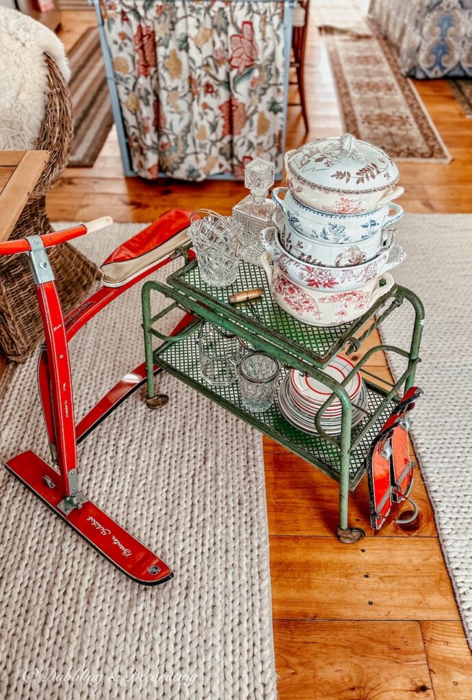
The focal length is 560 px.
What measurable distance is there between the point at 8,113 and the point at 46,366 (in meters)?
0.77

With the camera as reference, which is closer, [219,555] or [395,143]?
[219,555]

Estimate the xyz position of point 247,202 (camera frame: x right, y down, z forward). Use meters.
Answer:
(0.03, -0.34, 1.27)

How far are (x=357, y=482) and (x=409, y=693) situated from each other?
41cm

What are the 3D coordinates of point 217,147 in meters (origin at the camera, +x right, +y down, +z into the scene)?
(-0.08, -0.86, 2.35)

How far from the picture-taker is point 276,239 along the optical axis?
110cm

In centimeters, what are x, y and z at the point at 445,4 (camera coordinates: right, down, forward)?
(116, -191, 307)

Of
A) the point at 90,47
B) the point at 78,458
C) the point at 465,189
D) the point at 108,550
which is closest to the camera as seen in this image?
the point at 108,550

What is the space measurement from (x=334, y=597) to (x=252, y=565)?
0.19 metres

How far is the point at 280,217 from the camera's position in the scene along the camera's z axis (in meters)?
1.11

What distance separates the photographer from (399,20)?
3553 mm

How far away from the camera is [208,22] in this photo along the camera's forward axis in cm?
200

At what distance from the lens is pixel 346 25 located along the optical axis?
162 inches

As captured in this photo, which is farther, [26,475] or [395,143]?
[395,143]

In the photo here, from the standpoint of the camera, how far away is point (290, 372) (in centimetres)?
141

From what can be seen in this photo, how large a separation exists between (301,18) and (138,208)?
112 centimetres

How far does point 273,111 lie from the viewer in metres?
2.23

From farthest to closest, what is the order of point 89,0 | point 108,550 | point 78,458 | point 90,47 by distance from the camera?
point 90,47 → point 89,0 → point 78,458 → point 108,550

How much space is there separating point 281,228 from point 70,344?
968 mm

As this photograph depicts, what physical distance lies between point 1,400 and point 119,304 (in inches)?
20.0

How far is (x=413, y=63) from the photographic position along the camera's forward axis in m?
3.35

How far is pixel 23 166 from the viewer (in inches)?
51.5

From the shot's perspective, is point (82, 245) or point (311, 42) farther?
point (311, 42)
